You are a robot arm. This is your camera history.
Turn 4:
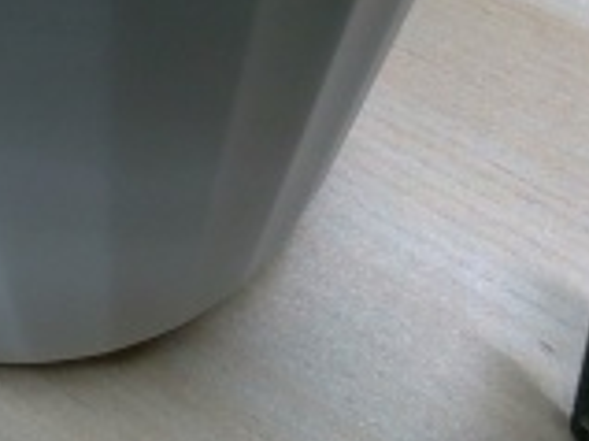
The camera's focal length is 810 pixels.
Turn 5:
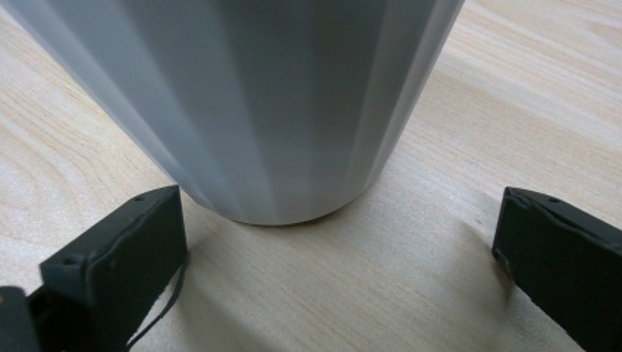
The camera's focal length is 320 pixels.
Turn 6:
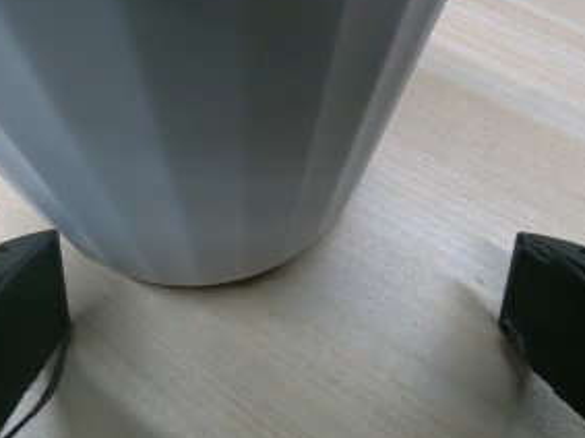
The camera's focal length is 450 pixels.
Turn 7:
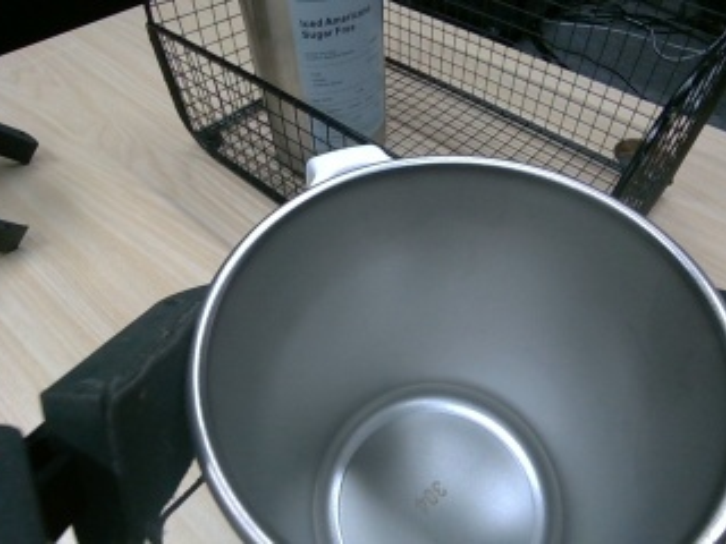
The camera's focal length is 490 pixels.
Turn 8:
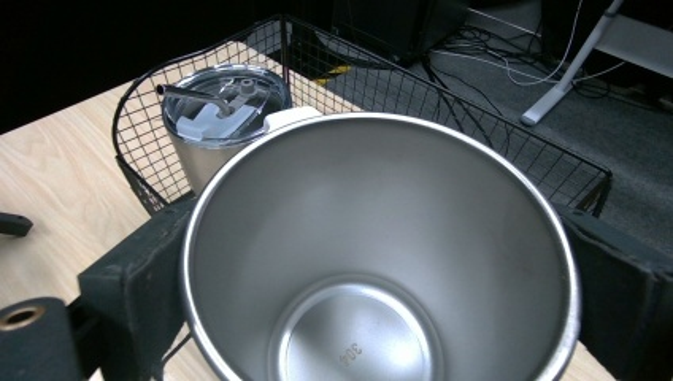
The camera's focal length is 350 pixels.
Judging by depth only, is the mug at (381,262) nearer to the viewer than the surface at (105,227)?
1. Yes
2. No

1

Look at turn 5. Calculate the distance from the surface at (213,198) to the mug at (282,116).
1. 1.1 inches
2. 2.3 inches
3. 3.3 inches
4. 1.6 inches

4

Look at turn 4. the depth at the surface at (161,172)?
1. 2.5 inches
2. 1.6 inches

1

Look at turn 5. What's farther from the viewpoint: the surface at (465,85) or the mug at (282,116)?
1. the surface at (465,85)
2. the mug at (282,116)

1

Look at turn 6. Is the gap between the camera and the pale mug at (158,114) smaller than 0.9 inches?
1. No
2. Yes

1

